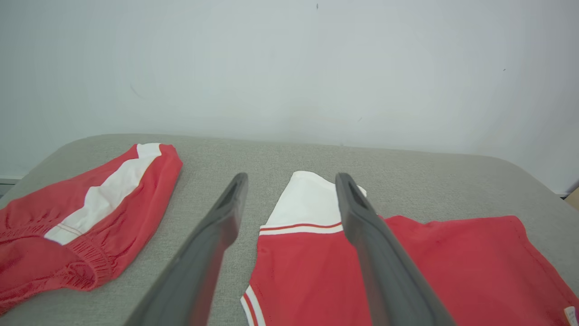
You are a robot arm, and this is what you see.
Distance from camera: which is greater, the point at column 211, row 258 or the point at column 502, row 280? point at column 502, row 280
What depth does the camera see the point at column 298, row 24 at in cm? 47.1
Where along the depth axis is the point at column 74, row 65, counting from the camera in cm? 47.0
what depth is the point at column 397, row 90 at
In cm, please. 58.7
